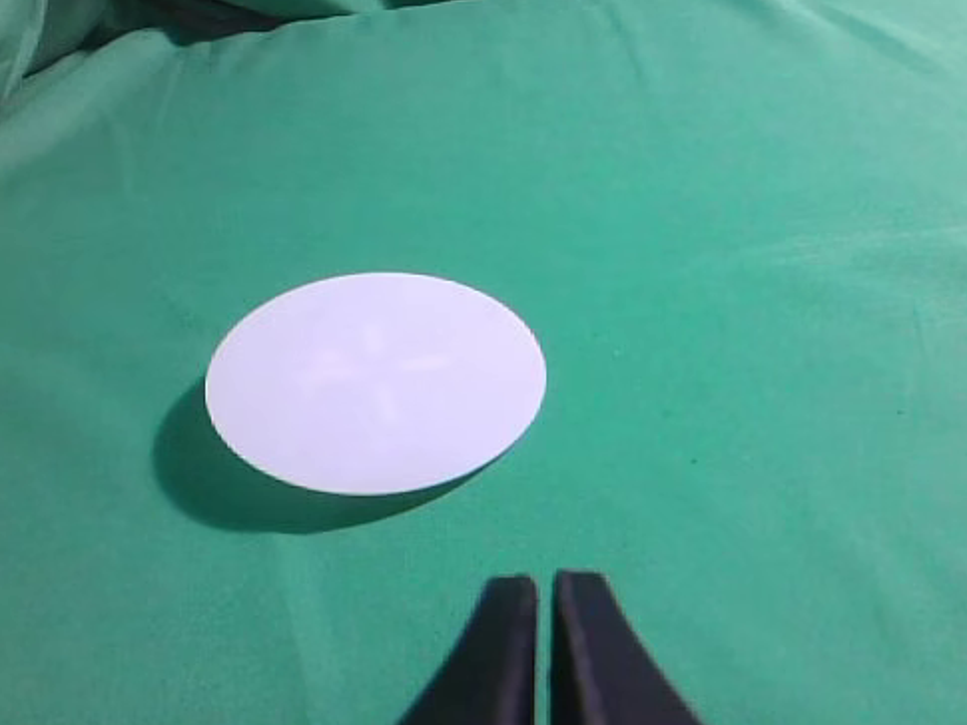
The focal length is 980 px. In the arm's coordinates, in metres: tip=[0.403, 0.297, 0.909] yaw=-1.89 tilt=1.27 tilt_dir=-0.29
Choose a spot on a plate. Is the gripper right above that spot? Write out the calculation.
Plate: at (375, 381)
Spot straight below the gripper: below the image
Offset right in the image: about -0.069 m
Offset up in the image: about 0.195 m
Image right, in the arm's axes = (cos(yaw), sin(yaw)) = (cos(-1.89), sin(-1.89)) = (-0.314, -0.949)
Image up, in the arm's axes = (-sin(yaw), cos(yaw)) = (0.949, -0.314)
Move = offset right * image right + offset up * image up = -0.069 * (-0.314, -0.949) + 0.195 * (0.949, -0.314) = (0.207, 0.004) m
Target = tip + move = (0.403, 0.297) + (0.207, 0.004) = (0.610, 0.301) m
Length of the move = sqrt(0.207^2 + 0.004^2) = 0.207 m
Lined up (within 0.02 m)? 0.207 >= 0.02, so no
